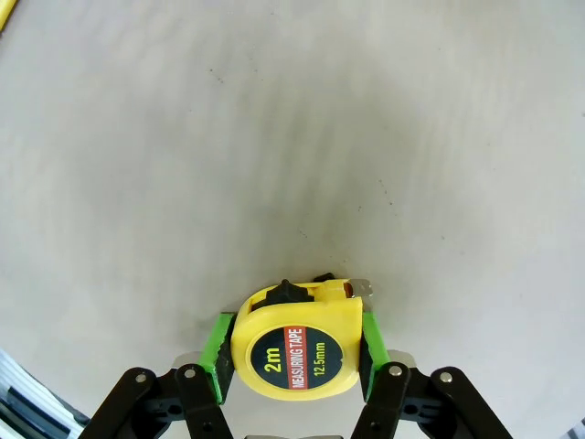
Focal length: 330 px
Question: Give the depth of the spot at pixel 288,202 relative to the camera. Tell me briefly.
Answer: 129 millimetres, roughly.

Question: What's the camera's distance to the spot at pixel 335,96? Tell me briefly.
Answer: Estimated at 113 millimetres.

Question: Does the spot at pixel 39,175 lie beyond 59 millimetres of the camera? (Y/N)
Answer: Y.

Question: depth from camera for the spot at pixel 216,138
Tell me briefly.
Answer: Looks like 119 millimetres.

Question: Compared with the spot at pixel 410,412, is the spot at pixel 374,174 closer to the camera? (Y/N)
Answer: N.

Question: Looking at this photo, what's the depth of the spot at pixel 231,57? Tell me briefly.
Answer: 107 millimetres.

